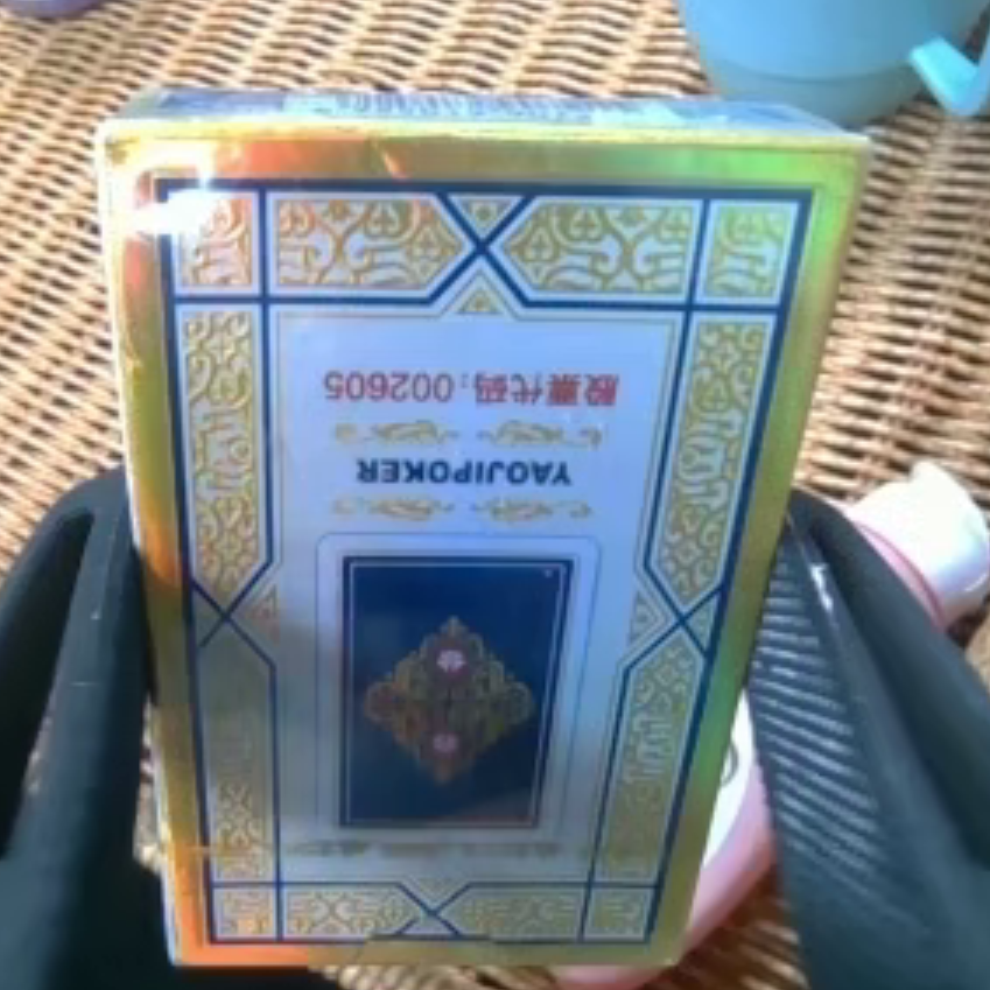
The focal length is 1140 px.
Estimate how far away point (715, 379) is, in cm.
10.8
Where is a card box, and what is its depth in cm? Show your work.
Position in the image: (470, 515)
Endpoints: (139, 528), (779, 537)
Size in pixels = sqrt((779 - 139)^2 + (537 - 528)^2) = 640 px
True size ≈ 6.6 cm
Distance from the camera = focal length * true size / size in pixels = 1140 * 6.6 / 640 = 11.8 cm
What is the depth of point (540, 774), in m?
0.13
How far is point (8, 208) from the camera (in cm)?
34.1
